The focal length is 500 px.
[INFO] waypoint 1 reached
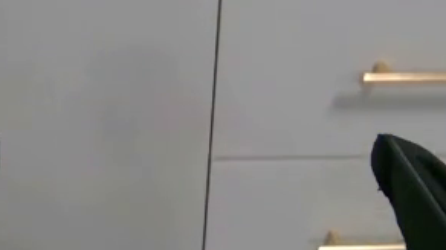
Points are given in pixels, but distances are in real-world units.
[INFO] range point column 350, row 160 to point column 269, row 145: 3.5 in
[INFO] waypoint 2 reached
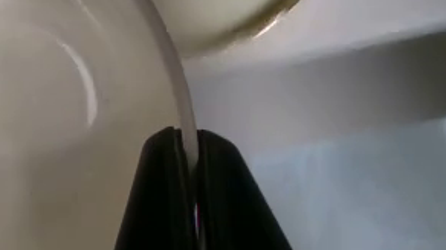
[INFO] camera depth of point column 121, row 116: 6.4 in
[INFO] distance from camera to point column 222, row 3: 11.5 in
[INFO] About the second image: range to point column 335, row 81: 21.2 in
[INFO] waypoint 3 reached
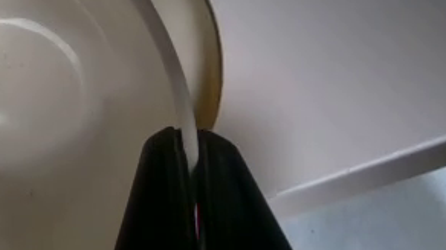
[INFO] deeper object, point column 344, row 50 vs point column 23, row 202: point column 344, row 50
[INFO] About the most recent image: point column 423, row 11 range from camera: 8.4 in
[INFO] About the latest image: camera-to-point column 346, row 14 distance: 8.7 in
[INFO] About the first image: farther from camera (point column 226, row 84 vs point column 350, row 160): point column 350, row 160
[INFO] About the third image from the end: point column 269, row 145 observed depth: 20.1 in
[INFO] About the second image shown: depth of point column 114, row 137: 6.5 in
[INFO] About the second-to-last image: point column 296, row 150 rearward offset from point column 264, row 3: 10.0 in
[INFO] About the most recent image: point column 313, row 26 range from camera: 8.8 in
